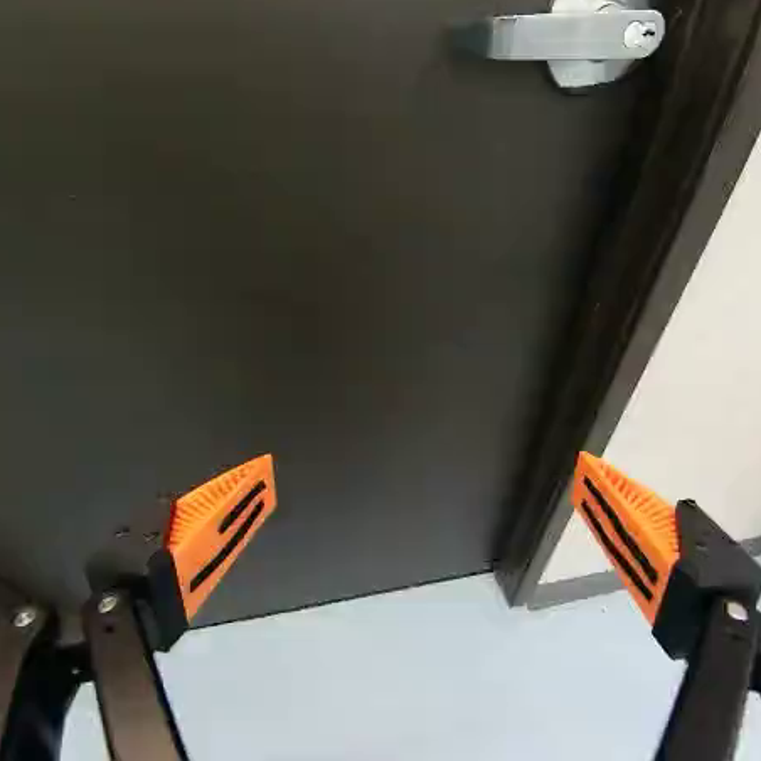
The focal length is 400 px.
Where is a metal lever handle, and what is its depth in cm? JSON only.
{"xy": [613, 32], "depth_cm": 26.0}
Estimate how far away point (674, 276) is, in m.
0.375
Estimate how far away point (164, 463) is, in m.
0.546
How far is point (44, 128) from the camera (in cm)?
29.3
